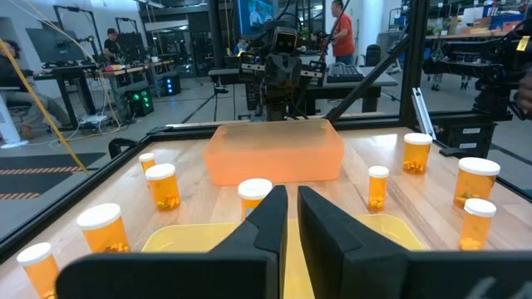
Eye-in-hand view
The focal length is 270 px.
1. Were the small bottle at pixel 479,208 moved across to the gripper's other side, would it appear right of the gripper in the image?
No.
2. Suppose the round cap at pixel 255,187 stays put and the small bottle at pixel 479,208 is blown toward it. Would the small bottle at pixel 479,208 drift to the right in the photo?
No.
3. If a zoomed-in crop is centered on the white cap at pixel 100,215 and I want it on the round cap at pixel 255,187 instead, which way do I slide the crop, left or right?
Right.
